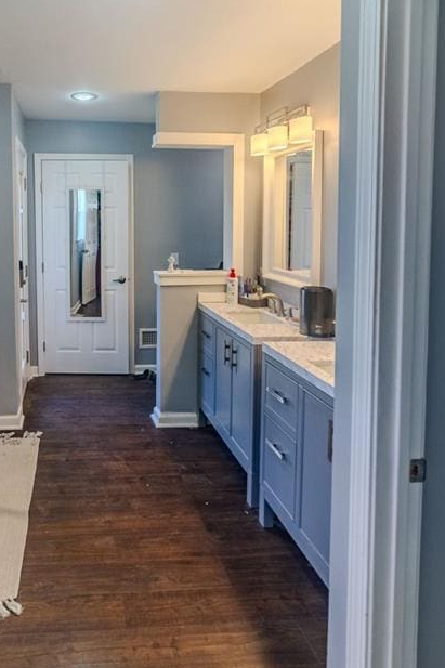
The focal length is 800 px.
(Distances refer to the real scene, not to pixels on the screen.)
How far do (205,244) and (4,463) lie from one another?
3522 millimetres

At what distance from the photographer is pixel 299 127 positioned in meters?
4.48

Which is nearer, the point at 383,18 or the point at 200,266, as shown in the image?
the point at 383,18

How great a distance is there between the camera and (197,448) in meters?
5.04

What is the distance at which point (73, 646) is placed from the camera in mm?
2617

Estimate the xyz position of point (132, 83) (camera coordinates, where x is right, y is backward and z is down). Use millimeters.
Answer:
(-583, -5260, -1622)

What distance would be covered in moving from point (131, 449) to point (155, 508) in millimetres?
1073

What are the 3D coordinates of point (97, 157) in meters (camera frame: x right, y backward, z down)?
(-1.13, -7.32, -1.60)

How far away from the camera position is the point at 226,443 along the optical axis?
4596 millimetres

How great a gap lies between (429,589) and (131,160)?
6.11 metres

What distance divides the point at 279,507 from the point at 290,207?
2226 millimetres

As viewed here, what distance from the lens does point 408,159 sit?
1.63 metres

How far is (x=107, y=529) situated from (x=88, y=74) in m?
2.83

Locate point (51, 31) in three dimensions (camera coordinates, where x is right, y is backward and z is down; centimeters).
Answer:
(-83, -394, -147)

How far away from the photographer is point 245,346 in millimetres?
4185

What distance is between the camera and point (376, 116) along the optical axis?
1.63 metres

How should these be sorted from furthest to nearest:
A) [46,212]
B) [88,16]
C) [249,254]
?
[46,212], [249,254], [88,16]

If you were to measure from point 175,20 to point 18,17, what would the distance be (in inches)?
28.2

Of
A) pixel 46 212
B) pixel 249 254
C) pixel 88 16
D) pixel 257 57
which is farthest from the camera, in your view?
pixel 46 212

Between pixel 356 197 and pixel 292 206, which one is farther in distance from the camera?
pixel 292 206

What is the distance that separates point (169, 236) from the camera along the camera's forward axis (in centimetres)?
751

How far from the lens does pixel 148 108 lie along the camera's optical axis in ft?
20.9

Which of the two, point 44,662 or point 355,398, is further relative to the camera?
point 44,662
